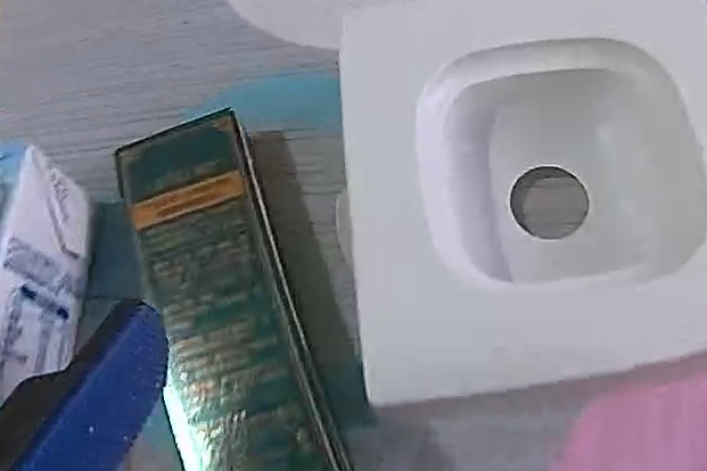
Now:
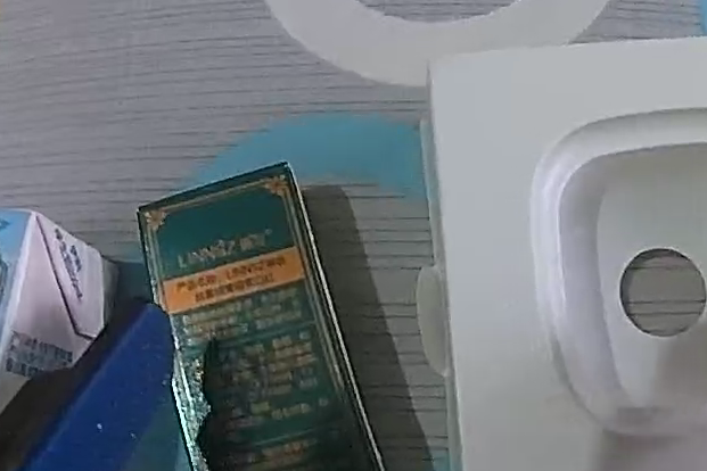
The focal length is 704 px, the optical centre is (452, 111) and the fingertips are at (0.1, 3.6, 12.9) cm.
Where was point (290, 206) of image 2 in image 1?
[234, 139]
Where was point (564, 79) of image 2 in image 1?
[446, 21]
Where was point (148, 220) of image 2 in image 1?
[123, 158]
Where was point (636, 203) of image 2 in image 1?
[524, 126]
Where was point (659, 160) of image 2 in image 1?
[535, 87]
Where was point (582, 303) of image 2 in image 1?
[470, 210]
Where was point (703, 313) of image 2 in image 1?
[585, 222]
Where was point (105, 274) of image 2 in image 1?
[88, 207]
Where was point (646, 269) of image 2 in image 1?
[537, 185]
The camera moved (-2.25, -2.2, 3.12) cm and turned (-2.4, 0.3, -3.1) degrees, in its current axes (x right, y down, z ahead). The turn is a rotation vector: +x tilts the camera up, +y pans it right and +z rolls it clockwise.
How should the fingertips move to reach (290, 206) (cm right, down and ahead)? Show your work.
Same point in image 1: (234, 139)
Lens distortion: small
Corrected for the turn = (234, 139) rotated by (2.4, -0.3, 3.1) degrees = (230, 98)
Parallax in y = 98 − 206 = -108 px
Pixels from centre = 98 − 111 = -13 px
Depth = (focal length × move down − pixels from centre × move ahead) / parallax = (704 × (-2.2) − (-13) × 3.12) / (-108) = (-1548.8 − (-40.56)) / (-108) = -1508.24 / (-108) = 14.0 cm
Right of the camera = (x − centre x) × depth / focal length = (290 − 452) × 14.0 / 704 = -3.2 cm
Down from the camera = (y − centre y) × depth / focal length = (206 − 111) × 14.0 / 704 = 1.9 cm
From the fingertips = (right, down, depth) − fingertips = (-3.2, 1.9, 14.0) − (0.1, 3.6, 12.9) = (-3.3, -1.7, 1.1) cm
Between the fingers? maybe
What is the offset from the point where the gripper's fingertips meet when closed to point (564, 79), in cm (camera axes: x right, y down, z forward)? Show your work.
Same point in image 1: (446, 21)
Lens distortion: small
Corrected for the turn = (446, 21) rotated by (2.4, -0.3, 3.1) degrees = (448, -9)
Parallax in x = 448 − 564 = -116 px
Pixels from centre = 448 − 452 = -4 px
Depth = (focal length × move right − pixels from centre × move ahead) / parallax = (704 × (-2.25) − (-4) × 3.12) / (-116) = (-1584 − (-12.48)) / (-116) = -1571.52 / (-116) = 13.5 cm
Right of the camera = (x − centre x) × depth / focal length = (564 − 452) × 13.5 / 704 = 2.1 cm
Down from the camera = (y − centre y) × depth / focal length = (79 − 111) × 13.5 / 704 = -0.6 cm
From the fingertips = (right, down, depth) − fingertips = (2.1, -0.6, 13.5) − (0.1, 3.6, 12.9) = (2.0, -4.2, 0.6) cm
Between the fingers? no
